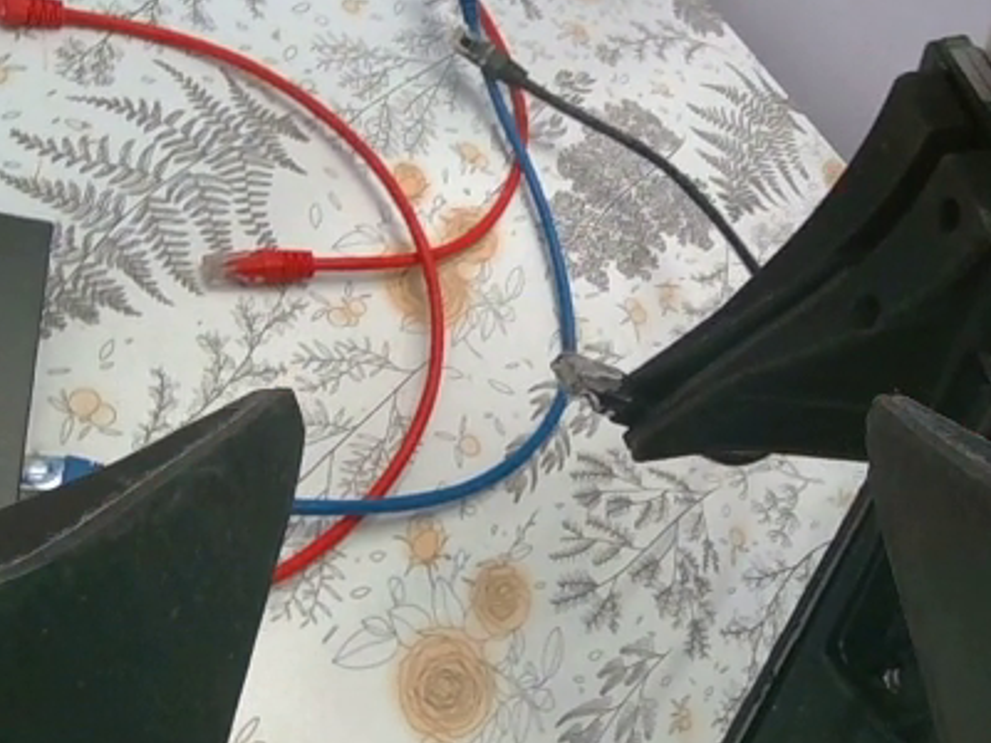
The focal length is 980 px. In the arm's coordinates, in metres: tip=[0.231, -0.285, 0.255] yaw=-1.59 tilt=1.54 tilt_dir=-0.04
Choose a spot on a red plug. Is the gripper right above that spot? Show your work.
Red plug: pixel (266, 268)
Going straight down, the gripper lands at: (172, 728)
Gap right in the image ≈ -0.012 m, ignoring height (the point only appears right of the landing spot because of the viewpoint)
Gap up in the image ≈ 0.168 m
Image right, in the arm's axes = (cos(yaw), sin(yaw)) = (cos(-1.59), sin(-1.59)) = (-0.019, -1.000)
Image up, in the arm's axes = (-sin(yaw), cos(yaw)) = (1.000, -0.019)
Move = gap right × image right + gap up × image up = -0.012 × (-0.019, -1.000) + 0.168 × (1.000, -0.019) = (0.168, 0.009) m
Target = tip + move = (0.231, -0.285) + (0.168, 0.009) = (0.399, -0.276) m
Distance to move = √(0.168² + 0.009²) = 0.168 m
Lined up (within 0.02 m)? 0.168 ≥ 0.02, so no
